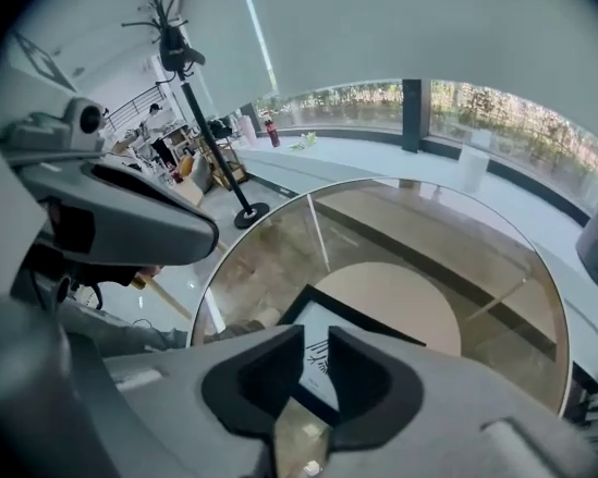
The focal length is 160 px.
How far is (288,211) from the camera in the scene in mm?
398

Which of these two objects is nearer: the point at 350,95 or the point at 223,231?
the point at 350,95

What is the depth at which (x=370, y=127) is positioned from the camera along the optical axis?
754 mm

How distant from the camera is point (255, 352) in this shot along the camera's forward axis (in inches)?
2.76

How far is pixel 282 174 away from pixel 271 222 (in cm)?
89.5

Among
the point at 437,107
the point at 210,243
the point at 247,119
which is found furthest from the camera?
the point at 247,119

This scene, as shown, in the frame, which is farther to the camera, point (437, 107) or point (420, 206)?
point (437, 107)

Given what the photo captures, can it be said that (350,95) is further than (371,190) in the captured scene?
Yes

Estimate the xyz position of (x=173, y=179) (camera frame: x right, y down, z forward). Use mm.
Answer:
(-933, -441, 1052)

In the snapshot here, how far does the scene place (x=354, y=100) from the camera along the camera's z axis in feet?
2.565

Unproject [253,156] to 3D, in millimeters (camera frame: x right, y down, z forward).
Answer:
(-422, -743, 1394)

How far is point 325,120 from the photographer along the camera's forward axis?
3.471 ft

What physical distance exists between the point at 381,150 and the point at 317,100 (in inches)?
28.65

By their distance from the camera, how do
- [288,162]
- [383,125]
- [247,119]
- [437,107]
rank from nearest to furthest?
[437,107], [383,125], [288,162], [247,119]

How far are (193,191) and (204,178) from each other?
162.1 cm

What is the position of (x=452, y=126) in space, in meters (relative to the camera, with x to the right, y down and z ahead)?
(0.660, -0.511, 0.462)

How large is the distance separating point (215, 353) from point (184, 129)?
14.445 ft

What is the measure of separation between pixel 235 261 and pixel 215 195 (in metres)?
2.007

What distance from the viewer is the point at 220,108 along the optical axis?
178.4cm

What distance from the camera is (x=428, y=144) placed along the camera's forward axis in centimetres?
51.9

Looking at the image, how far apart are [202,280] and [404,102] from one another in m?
1.464

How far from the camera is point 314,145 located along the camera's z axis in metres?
0.912

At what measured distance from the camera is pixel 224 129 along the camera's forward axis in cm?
147.3
